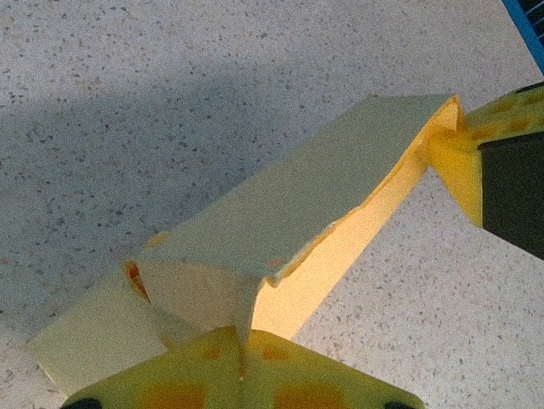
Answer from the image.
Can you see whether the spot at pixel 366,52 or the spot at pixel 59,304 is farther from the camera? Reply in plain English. The spot at pixel 366,52 sits farther back.
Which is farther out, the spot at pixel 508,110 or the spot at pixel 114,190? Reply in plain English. the spot at pixel 114,190
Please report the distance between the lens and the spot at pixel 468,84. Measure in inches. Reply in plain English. That's 17.8 in.
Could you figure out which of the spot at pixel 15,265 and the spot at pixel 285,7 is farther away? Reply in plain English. It's the spot at pixel 285,7.
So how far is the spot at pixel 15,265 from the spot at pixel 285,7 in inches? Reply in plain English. Approximately 10.7 in.
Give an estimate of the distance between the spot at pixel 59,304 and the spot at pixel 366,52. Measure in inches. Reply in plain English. Approximately 12.3 in.
